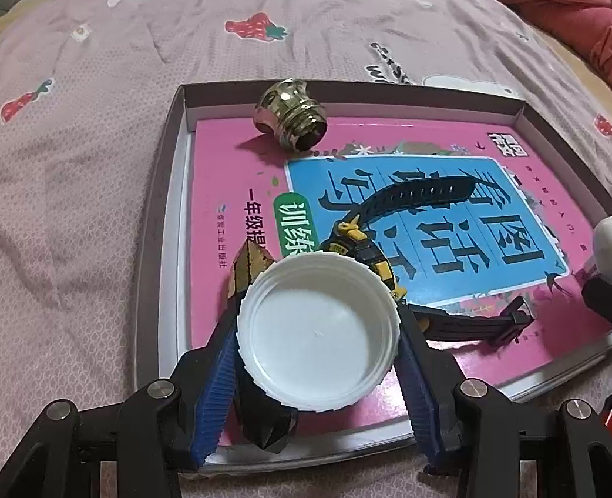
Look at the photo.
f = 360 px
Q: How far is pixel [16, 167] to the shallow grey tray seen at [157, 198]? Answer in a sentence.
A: The distance from pixel [16, 167] to the shallow grey tray seen at [157, 198] is 132 mm.
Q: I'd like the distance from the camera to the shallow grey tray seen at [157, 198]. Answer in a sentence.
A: Looking through the camera, the shallow grey tray seen at [157, 198] is about 166 mm away.
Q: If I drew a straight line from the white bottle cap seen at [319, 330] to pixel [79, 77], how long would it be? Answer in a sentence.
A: distance from the white bottle cap seen at [319, 330] to pixel [79, 77] is roughly 312 mm
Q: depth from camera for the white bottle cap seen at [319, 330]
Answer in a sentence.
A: The camera is separated from the white bottle cap seen at [319, 330] by 114 mm.
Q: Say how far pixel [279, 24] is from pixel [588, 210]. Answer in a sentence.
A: Pixel [279, 24] and pixel [588, 210] sit about 374 mm from each other.
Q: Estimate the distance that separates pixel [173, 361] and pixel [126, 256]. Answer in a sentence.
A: The 3D distance between pixel [173, 361] and pixel [126, 256] comes to 64 mm.
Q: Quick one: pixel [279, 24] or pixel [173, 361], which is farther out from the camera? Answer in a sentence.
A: Of pixel [173, 361] and pixel [279, 24], the camera is farther from pixel [279, 24].
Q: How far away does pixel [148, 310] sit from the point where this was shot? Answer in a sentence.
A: The camera is separated from pixel [148, 310] by 132 mm.
